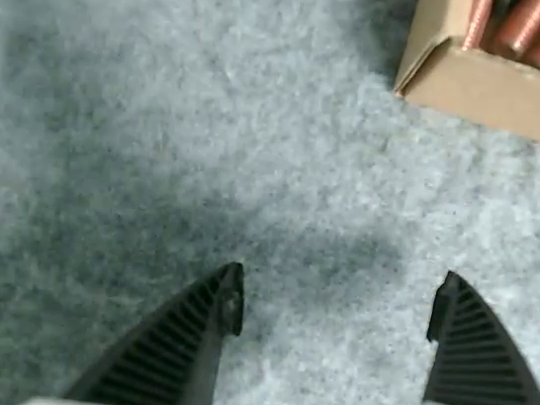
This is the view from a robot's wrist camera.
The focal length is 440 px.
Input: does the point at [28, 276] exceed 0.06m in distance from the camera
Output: Yes.
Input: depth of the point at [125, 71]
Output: 0.139m.
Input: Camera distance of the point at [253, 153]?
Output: 0.136m.
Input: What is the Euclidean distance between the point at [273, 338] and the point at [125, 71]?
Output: 0.092m.
